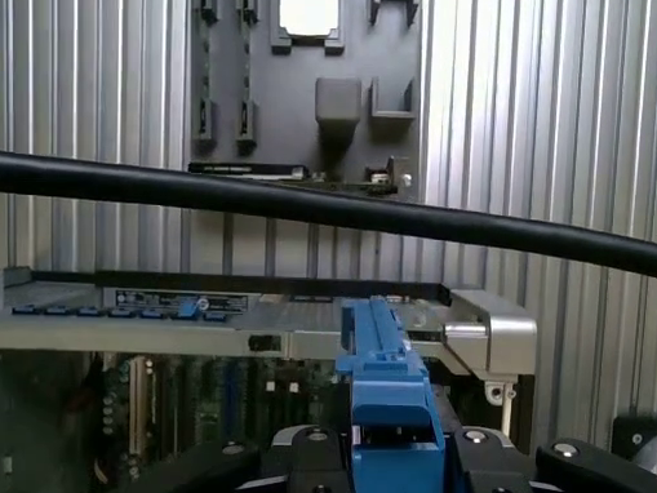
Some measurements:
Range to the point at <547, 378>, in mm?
480 millimeters
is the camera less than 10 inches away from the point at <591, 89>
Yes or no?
no
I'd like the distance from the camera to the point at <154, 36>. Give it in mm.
465 millimeters
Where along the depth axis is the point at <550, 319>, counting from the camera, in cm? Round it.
48 centimeters
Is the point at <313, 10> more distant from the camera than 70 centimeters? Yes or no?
no
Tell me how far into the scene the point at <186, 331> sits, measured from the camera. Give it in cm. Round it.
31 centimeters
